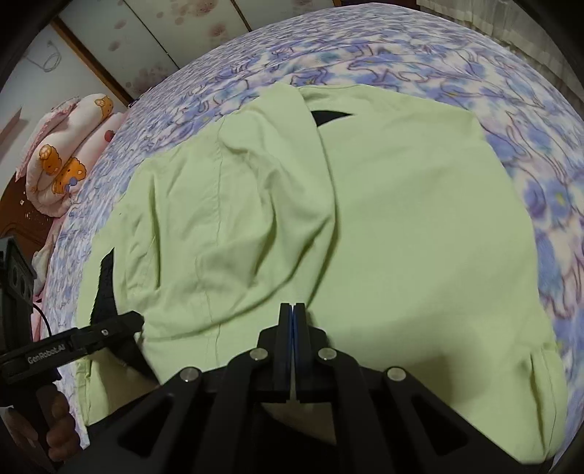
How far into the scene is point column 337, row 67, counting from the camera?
Estimated at 8.7 in.

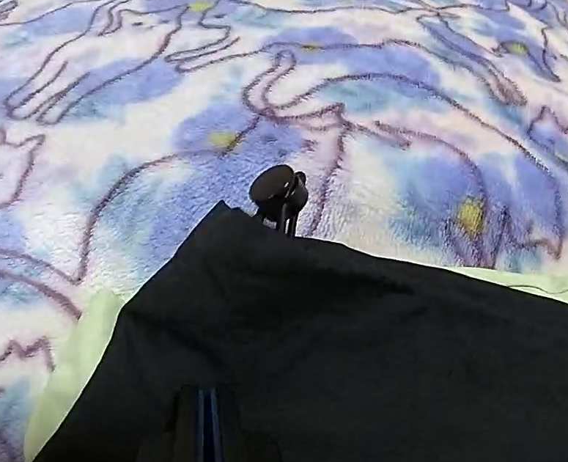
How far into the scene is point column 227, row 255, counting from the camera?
Estimated at 5.0 in.

